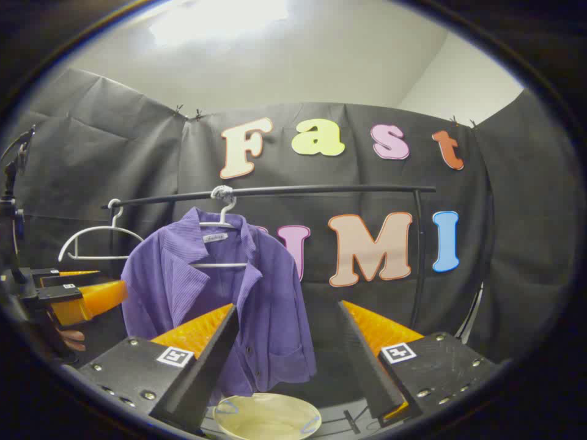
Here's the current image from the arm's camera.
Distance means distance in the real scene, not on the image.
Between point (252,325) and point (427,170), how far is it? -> approx. 100.8 cm
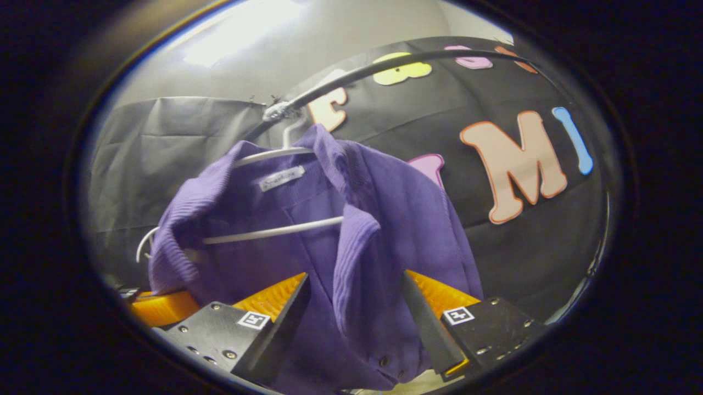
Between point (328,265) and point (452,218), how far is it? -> approx. 19.3 cm
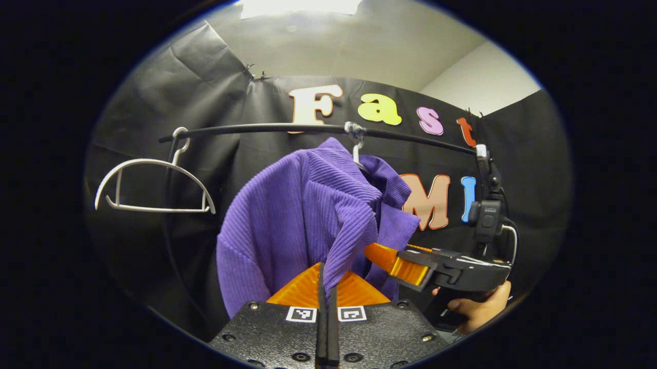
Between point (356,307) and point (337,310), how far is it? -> approx. 1.1 cm
